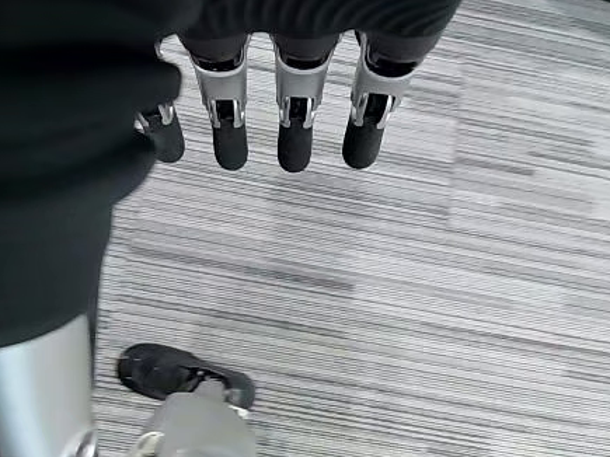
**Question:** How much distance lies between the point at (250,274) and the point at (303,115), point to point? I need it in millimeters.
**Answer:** Estimated: 450 millimetres.

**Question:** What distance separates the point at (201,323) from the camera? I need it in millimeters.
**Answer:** Looks like 583 millimetres.

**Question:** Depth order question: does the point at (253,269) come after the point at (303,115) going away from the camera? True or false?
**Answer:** True

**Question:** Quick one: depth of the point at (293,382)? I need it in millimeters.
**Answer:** The depth is 585 millimetres.

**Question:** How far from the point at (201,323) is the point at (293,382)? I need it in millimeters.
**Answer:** roughly 148 millimetres

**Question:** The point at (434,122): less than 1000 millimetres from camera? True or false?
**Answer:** True

